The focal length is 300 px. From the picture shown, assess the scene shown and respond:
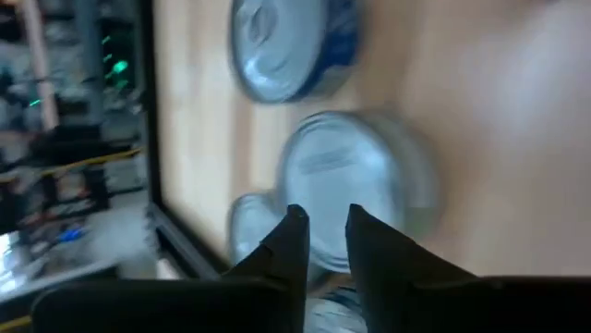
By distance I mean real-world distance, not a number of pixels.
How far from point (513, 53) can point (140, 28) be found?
1.430 ft

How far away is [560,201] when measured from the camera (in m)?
0.107

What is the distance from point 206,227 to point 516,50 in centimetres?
32.5

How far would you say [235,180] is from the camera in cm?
28.7

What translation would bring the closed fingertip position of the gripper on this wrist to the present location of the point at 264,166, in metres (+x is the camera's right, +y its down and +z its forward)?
(-0.038, -0.022, 0.136)

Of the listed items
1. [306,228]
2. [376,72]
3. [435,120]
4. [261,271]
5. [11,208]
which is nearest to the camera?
[261,271]

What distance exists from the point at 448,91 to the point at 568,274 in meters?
0.083

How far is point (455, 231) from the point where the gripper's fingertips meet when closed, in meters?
0.069

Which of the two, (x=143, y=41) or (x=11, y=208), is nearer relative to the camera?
(x=143, y=41)

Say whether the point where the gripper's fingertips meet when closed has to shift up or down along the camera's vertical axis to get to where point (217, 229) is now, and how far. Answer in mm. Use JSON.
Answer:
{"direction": "down", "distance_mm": 47}

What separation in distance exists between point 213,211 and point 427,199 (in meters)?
0.245

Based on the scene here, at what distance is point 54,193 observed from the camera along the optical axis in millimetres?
2390

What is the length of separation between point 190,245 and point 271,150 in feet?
0.650

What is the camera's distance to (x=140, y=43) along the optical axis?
40.6 centimetres

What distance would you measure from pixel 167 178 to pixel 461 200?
0.404 metres

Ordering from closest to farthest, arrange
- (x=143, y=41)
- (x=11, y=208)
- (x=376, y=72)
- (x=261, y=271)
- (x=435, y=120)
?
(x=261, y=271) → (x=435, y=120) → (x=376, y=72) → (x=143, y=41) → (x=11, y=208)

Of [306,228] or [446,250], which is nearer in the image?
[306,228]

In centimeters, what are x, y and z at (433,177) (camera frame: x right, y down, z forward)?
(6.4, 0.4, 14.1)

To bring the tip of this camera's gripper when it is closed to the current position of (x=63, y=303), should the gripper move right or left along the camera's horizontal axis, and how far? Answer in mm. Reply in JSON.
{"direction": "left", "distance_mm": 39}

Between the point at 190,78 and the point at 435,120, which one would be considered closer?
the point at 435,120

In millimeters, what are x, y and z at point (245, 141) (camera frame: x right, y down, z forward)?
(-47, -24, 264)

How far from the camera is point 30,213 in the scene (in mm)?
2334

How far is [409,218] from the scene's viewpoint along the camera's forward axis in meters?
0.148

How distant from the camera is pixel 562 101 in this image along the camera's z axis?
0.102 m

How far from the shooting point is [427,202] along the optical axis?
145 millimetres

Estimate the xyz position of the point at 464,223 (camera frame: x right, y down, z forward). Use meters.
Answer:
(0.075, 0.024, 0.133)

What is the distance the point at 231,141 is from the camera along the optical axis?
0.283m
